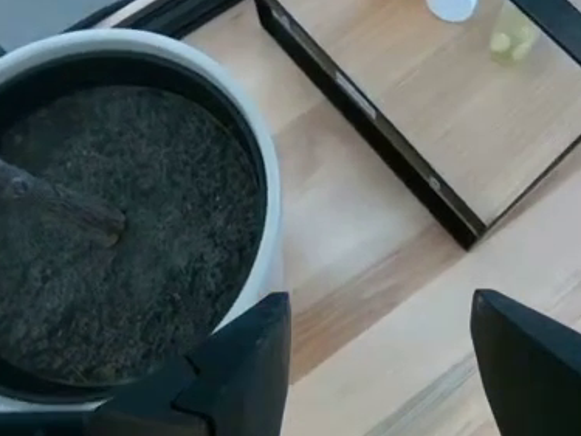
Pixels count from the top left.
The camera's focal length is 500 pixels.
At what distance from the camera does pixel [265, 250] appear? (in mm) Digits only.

156

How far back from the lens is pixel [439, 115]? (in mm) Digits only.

262

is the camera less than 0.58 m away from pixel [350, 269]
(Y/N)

Y

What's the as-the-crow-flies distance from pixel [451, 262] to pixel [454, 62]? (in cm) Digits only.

11.2

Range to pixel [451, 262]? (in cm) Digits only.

28.4

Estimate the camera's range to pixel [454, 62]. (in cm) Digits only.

27.0

